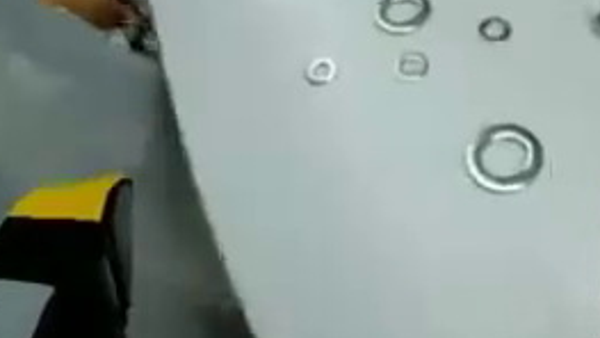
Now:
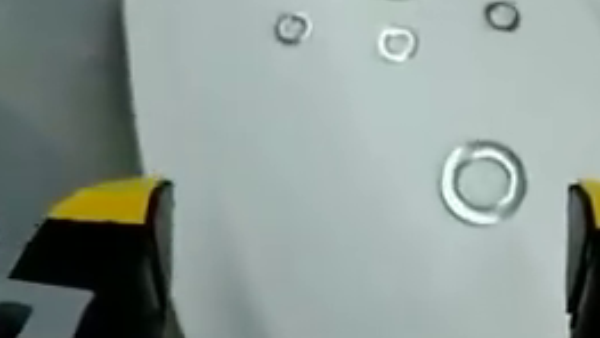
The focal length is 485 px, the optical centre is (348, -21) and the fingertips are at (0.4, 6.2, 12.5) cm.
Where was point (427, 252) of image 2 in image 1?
[458, 224]
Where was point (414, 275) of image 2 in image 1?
[454, 243]
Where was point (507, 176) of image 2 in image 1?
[524, 151]
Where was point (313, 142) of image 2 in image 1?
[351, 154]
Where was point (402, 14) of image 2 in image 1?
[411, 44]
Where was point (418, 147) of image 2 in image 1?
[442, 140]
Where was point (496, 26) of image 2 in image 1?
[491, 38]
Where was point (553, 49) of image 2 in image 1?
[542, 46]
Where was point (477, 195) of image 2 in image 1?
[499, 169]
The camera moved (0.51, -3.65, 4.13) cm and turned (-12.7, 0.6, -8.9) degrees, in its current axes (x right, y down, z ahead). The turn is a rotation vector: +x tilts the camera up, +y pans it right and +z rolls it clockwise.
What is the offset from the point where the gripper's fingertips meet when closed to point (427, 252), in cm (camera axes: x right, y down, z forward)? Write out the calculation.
In image 1: (458, 224)
Lens distortion: large, but it mostly cancels out here
With the camera's turn undone = (458, 224) rotated by (12.7, -0.6, 8.9) degrees = (416, 113)
Shift in y = 113 − 252 = -139 px
Pixels from centre = 113 − (-21) = 134 px
Depth = (focal length × move down − pixels from centre × move ahead) ÷ shift = (485 × (-3.65) − 134 × 4.13) ÷ (-139) = (-1770.25 − 553.42) ÷ (-139) = -2323.67 ÷ (-139) = 16.7 cm
Right of the camera ≈ 3.1 cm
Down from the camera ≈ 10.7 cm
From the fingertips = (right, down, depth) − fingertips = (3.1, 10.7, 16.7) − (0.4, 6.2, 12.5) = (2.7, 4.5, 4.2) cm
Between the fingers? no
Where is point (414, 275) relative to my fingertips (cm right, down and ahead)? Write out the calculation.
In image 1: (454, 243)
Lens distortion: large, but it mostly cancels out here
With the camera's turn undone = (454, 243) rotated by (12.7, -0.6, 8.9) degrees = (409, 128)
Shift in y = 128 − 275 = -147 px
Pixels from centre = 128 − (-21) = 149 px
Depth = (focal length × move down − pixels from centre × move ahead) ÷ shift = (485 × (-3.65) − 149 × 4.13) ÷ (-147) = (-1770.25 − 615.37) ÷ (-147) = -2385.62 ÷ (-147) = 16.2 cm
Right of the camera ≈ 2.5 cm
Down from the camera ≈ 11.5 cm
From the fingertips = (right, down, depth) − fingertips = (2.5, 11.5, 16.2) − (0.4, 6.2, 12.5) = (2.1, 5.3, 3.7) cm
Between the fingers? no
